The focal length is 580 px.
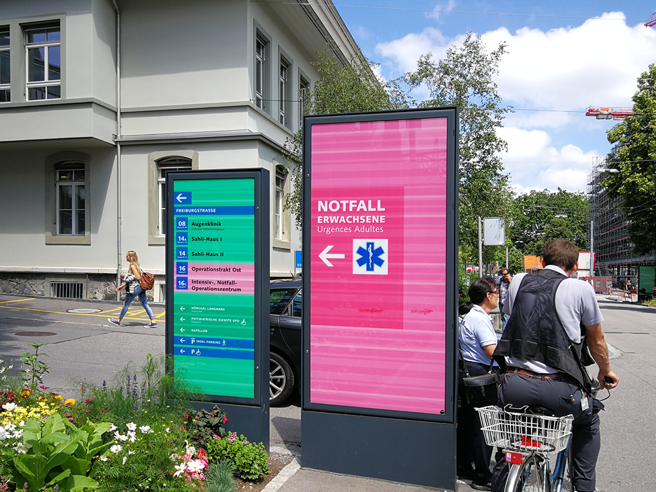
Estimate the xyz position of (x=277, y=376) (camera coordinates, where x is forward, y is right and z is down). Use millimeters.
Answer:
(6982, -607, 1568)

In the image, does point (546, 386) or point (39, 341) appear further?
point (39, 341)

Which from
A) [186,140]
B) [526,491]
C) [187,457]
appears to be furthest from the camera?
[186,140]

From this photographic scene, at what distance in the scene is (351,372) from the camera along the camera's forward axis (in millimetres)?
4665

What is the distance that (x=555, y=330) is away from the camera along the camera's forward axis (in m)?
3.33

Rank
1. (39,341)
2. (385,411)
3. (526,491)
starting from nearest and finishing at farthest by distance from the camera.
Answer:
(526,491), (385,411), (39,341)

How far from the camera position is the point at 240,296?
191 inches

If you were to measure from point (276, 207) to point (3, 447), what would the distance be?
17.4 meters

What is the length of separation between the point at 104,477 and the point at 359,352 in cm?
208

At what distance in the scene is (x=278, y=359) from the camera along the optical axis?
6.95 meters

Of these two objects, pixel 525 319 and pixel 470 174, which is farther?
pixel 470 174

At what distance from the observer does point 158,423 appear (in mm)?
3891

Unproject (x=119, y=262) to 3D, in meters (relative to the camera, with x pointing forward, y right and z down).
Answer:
(17.83, -6.45, 0.52)

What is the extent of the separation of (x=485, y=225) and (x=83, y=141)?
38.9ft

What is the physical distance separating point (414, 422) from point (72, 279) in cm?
1621

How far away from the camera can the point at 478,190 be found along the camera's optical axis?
1403 centimetres

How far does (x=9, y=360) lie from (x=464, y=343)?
6552 millimetres

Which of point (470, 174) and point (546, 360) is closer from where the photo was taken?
point (546, 360)

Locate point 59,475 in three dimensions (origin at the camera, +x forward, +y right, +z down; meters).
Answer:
(3.21, -1.50, 1.28)

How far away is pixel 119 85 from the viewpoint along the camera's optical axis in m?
18.0

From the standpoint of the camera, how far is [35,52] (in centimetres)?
1775

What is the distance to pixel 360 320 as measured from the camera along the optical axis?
4.63 meters

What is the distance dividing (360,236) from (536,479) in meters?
2.19
